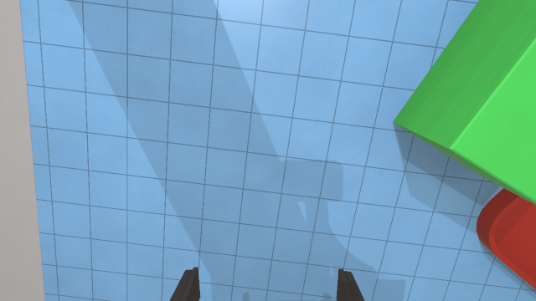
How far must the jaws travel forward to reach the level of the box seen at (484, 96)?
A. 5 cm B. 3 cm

A. 5 cm

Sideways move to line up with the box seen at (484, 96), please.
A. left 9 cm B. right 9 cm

B. right 9 cm

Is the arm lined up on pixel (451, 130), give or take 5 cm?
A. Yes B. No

B. No

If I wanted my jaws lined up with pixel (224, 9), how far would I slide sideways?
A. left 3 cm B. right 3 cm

A. left 3 cm

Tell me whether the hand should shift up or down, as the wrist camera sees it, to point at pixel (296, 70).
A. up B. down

A. up

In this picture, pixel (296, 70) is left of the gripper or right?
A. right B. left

A. right

